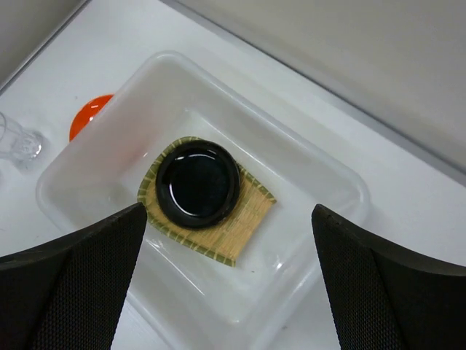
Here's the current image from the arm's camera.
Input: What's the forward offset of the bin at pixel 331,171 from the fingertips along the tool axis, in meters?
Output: Around 0.156 meters
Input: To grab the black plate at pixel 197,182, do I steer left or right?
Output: Left
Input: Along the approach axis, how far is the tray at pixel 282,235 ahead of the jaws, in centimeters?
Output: Around 14.5 centimeters
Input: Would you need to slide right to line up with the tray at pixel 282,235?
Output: Yes
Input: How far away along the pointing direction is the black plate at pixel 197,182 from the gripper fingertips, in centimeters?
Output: Around 21.4 centimeters
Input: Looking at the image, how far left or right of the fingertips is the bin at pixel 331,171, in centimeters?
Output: 12.2 centimeters to the right
